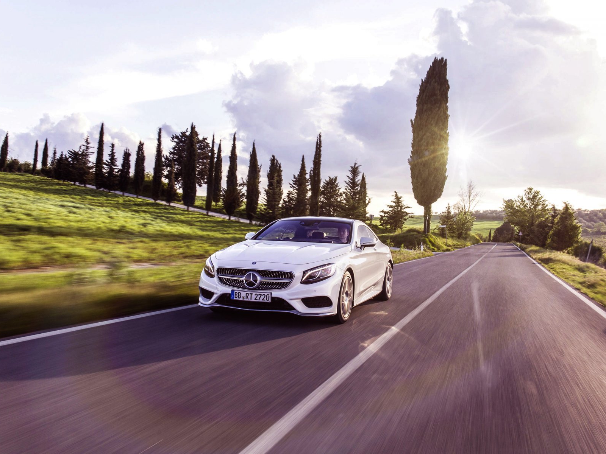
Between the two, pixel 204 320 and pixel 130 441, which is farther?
pixel 204 320

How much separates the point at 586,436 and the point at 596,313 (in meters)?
6.37

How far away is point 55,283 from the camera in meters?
7.73

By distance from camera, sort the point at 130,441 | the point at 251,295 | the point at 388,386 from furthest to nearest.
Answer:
the point at 251,295 → the point at 388,386 → the point at 130,441

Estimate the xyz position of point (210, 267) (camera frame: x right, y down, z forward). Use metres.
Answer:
(-1.23, 0.54, 5.81)

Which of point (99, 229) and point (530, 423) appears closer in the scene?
point (530, 423)

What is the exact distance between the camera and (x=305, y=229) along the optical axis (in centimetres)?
718

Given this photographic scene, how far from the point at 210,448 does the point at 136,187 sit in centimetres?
6844

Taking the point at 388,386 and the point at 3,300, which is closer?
the point at 388,386

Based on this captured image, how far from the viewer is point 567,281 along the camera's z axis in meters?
14.9

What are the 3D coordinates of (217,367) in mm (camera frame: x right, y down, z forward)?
(-756, 1249, 3843)

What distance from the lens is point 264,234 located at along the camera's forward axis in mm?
7224

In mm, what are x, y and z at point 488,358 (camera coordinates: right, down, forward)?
(1972, 1399, 4497)

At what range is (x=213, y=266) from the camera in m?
5.73

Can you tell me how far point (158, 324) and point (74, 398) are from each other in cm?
237

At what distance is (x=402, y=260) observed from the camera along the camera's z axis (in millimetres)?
21636

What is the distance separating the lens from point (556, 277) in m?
16.3

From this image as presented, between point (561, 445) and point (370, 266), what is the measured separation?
481cm

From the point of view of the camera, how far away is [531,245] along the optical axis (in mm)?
68016

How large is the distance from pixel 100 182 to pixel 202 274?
68766 millimetres

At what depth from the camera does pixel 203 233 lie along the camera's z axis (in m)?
34.1

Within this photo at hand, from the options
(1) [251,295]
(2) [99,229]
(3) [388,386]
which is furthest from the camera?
(2) [99,229]

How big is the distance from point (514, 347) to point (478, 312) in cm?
236
